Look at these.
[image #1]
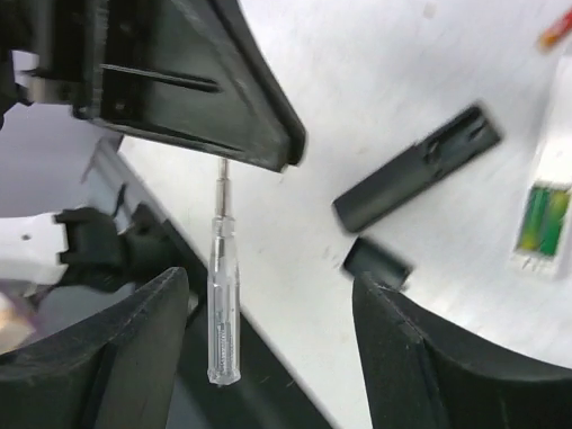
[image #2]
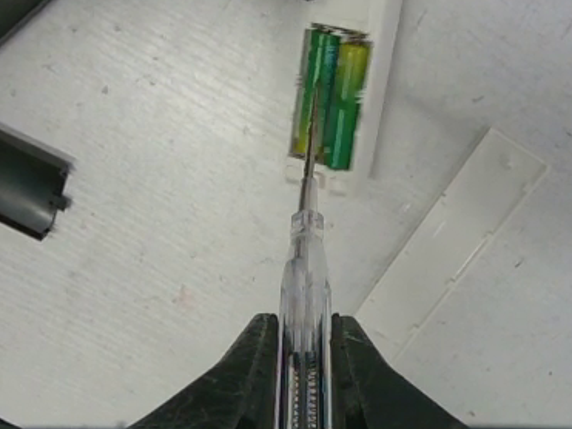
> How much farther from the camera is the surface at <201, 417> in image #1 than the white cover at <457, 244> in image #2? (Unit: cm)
25.5 cm
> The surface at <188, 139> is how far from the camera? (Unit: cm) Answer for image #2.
25.1 cm
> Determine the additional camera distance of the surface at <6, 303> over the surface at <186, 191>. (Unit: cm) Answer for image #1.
21.1 cm
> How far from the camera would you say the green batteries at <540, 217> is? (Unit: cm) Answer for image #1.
29.0 cm
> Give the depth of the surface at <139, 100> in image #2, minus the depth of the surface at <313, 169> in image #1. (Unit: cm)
-19.9 cm
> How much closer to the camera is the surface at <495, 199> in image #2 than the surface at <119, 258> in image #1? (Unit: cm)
25.7 cm
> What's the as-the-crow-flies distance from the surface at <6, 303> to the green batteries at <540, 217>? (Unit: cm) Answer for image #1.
86.3 cm
